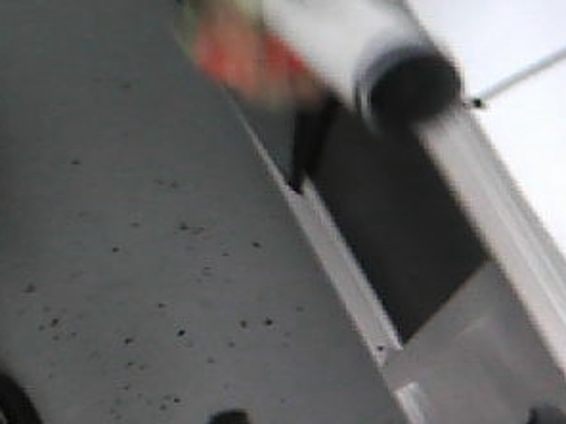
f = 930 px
the spot at pixel x=150, y=94 z distance from camera (cm): 120.0
the spot at pixel x=559, y=409 z distance from camera (cm): 43.2
the spot at pixel x=104, y=377 z distance from camera (cm): 108.7
the spot at pixel x=218, y=39 z distance from camera (cm): 18.2
